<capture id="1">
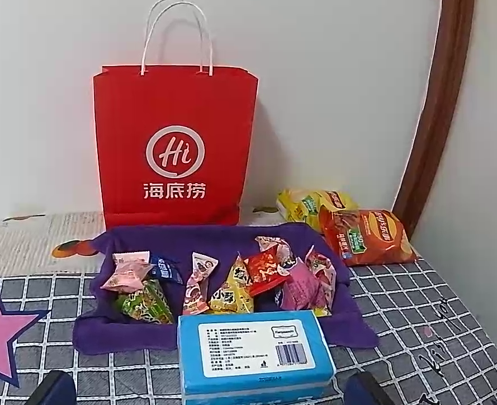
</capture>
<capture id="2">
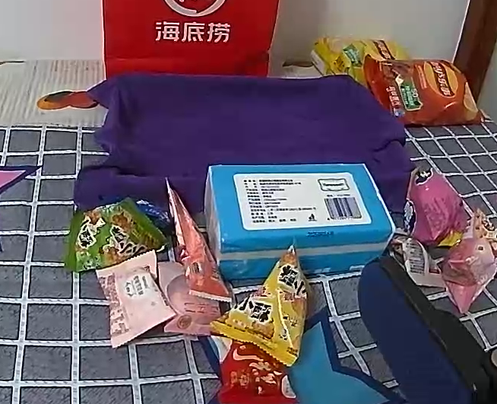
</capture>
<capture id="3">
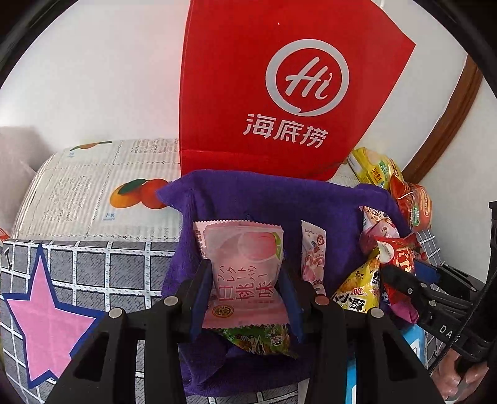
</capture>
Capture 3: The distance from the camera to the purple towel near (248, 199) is 209 mm.
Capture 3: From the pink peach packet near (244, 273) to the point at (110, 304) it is 131 mm.
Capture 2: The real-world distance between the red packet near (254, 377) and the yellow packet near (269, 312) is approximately 48 mm.
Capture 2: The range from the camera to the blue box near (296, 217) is 385 mm.
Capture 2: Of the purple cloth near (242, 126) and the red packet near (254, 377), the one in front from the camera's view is the red packet.
